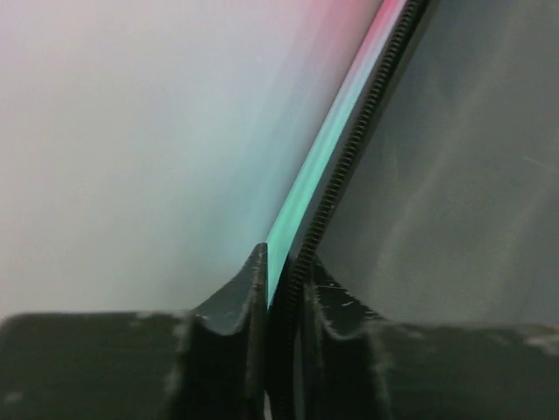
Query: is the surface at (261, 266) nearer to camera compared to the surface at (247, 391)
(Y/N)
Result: N
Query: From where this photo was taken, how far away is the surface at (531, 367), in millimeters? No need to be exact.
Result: 31
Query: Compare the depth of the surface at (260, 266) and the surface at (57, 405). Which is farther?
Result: surface at (260, 266)
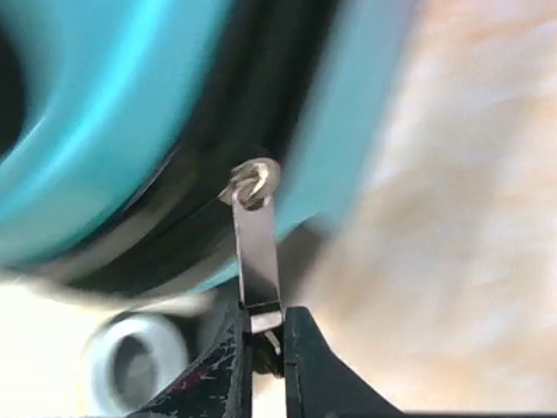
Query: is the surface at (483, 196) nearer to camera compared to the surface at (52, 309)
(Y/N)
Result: Y
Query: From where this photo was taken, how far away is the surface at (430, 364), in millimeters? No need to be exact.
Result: 222
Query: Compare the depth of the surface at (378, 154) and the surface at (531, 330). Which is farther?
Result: surface at (378, 154)
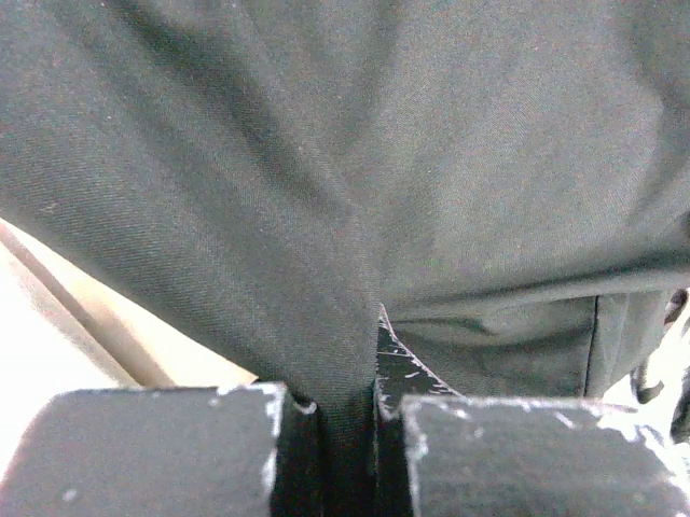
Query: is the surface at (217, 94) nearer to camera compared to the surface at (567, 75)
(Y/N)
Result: Y
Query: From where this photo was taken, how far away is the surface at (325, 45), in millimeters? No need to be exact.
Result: 151
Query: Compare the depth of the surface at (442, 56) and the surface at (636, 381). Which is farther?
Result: surface at (636, 381)
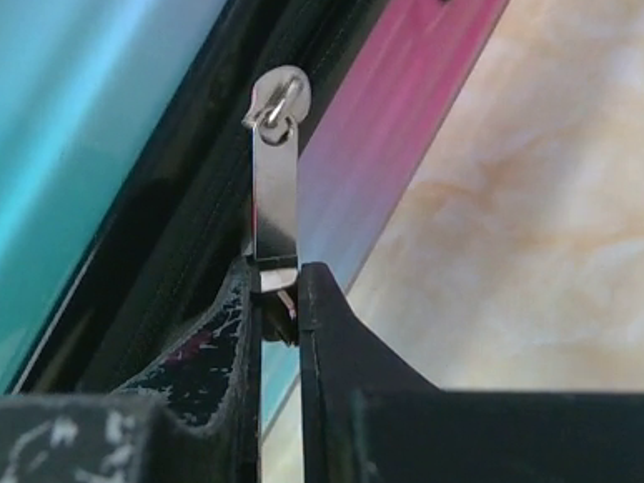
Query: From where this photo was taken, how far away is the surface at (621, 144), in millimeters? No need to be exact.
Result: 220
